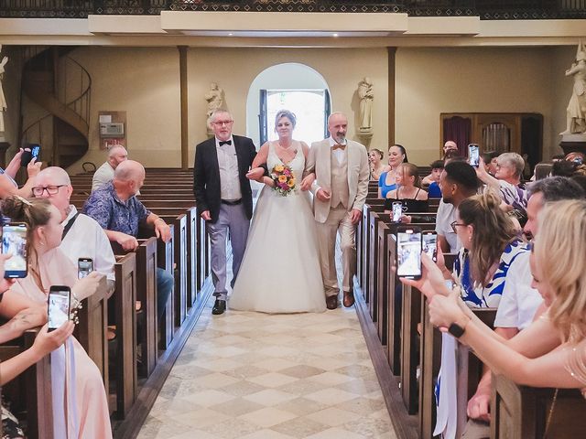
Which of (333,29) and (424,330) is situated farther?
(333,29)

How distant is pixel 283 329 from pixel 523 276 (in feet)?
11.9

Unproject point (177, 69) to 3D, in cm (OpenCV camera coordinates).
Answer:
(-243, -316, 1639)

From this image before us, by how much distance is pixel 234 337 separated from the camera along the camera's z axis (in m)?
6.14

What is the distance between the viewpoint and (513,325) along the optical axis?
2900mm

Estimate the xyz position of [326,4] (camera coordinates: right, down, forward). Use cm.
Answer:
(63, -407, 1473)

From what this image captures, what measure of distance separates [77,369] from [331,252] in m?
4.18

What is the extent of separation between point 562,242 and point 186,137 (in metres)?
14.8

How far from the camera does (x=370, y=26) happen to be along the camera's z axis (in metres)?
14.3

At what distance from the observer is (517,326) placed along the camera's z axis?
2.89 m

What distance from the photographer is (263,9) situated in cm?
1442

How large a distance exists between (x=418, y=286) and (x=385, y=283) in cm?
282

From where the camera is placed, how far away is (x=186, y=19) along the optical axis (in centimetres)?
1406

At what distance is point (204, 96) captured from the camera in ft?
53.8

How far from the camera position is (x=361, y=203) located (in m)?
7.01

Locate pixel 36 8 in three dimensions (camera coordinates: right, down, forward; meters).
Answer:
(-4.79, -3.94, 14.56)

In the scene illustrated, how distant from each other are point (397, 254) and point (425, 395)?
117 cm

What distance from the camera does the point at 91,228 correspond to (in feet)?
13.9

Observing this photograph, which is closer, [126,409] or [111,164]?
[126,409]

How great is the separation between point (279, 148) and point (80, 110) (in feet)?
33.9

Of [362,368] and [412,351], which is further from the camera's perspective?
[362,368]

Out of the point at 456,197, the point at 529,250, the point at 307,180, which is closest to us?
the point at 529,250

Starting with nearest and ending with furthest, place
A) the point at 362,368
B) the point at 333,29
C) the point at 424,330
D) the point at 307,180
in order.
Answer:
the point at 424,330 < the point at 362,368 < the point at 307,180 < the point at 333,29
